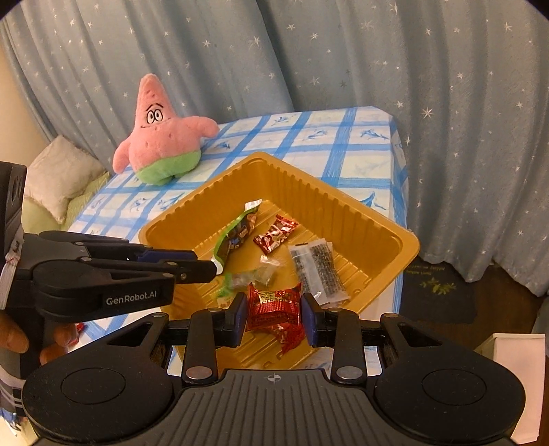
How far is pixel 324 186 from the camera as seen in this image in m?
0.269

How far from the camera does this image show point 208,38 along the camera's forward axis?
0.607m

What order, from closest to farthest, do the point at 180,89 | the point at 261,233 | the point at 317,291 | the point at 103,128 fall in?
the point at 317,291 → the point at 261,233 → the point at 180,89 → the point at 103,128

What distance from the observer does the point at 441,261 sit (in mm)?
968

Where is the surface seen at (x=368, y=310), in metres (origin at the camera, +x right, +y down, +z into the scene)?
(0.092, 0.071, 0.230)

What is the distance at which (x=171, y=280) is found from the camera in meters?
0.150

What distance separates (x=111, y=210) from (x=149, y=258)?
1.572 feet

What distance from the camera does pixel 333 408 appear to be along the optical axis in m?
0.045

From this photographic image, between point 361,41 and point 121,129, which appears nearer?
point 361,41

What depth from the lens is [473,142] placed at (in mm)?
545

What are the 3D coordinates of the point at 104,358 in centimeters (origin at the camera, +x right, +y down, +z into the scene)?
(-4.7, 3.4, 5.5)

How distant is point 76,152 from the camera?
1083mm

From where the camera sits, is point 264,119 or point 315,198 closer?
point 315,198

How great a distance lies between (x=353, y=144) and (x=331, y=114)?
179mm

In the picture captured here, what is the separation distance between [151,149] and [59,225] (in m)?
1.067

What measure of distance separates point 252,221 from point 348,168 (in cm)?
17.8

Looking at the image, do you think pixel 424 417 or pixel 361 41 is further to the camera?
pixel 361 41

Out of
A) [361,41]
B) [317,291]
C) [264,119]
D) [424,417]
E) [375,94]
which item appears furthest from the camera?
[264,119]

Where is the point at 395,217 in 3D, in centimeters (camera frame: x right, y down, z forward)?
(15.4, -2.5, 30.0)

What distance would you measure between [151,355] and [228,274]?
239 mm

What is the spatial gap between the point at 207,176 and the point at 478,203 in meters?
0.841

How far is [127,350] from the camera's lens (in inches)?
2.39

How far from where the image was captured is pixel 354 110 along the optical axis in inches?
21.55
